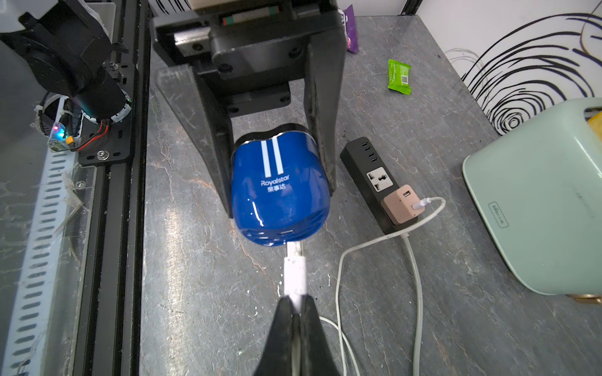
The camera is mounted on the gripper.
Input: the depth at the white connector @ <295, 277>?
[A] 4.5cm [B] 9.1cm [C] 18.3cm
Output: B
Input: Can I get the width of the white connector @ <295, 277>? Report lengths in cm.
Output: 1.0cm
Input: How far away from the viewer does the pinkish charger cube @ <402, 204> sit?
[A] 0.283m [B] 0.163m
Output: A
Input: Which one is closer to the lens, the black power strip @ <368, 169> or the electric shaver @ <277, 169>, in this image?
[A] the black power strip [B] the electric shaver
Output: B
